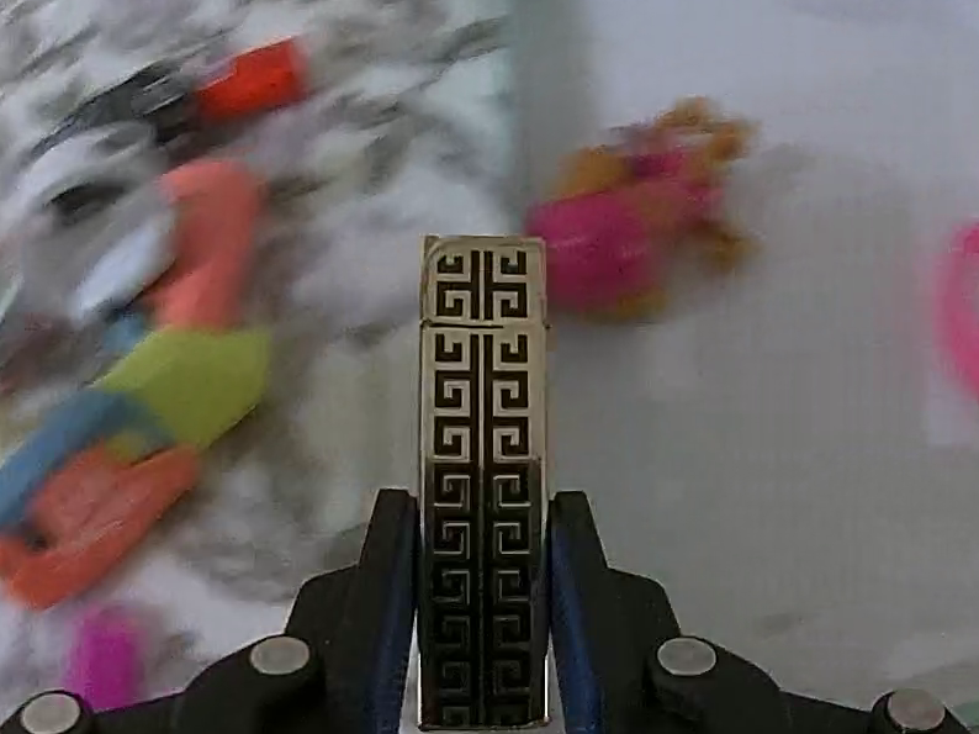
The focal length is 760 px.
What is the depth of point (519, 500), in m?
0.108
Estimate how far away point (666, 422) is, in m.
0.202
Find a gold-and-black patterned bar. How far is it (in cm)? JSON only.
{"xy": [482, 304], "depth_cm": 11.5}
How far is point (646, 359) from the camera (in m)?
0.211
